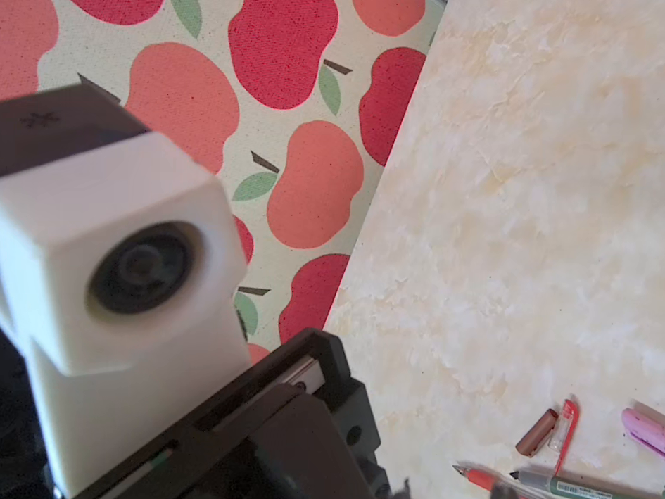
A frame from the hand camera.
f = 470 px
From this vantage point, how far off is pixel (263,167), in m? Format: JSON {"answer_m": 0.729}
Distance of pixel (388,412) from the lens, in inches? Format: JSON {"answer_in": 21.0}
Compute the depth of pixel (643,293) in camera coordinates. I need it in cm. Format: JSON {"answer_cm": 29.7}
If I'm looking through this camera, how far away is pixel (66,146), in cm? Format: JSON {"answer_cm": 9.3}
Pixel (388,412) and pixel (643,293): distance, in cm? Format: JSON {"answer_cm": 31.7}
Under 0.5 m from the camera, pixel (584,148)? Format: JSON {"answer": true}
